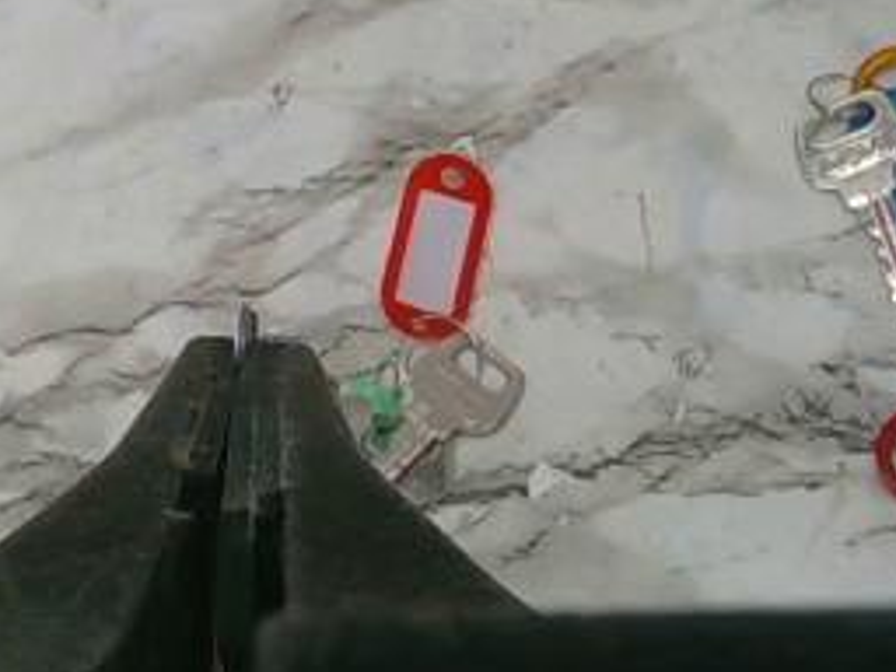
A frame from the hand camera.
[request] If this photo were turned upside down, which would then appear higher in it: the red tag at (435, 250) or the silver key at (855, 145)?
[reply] the red tag
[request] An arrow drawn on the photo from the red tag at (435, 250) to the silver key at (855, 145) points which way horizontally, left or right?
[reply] right
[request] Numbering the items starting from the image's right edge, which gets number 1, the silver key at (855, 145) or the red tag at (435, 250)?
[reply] the silver key
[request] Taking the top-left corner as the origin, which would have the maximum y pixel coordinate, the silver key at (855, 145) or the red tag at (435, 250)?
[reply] the red tag
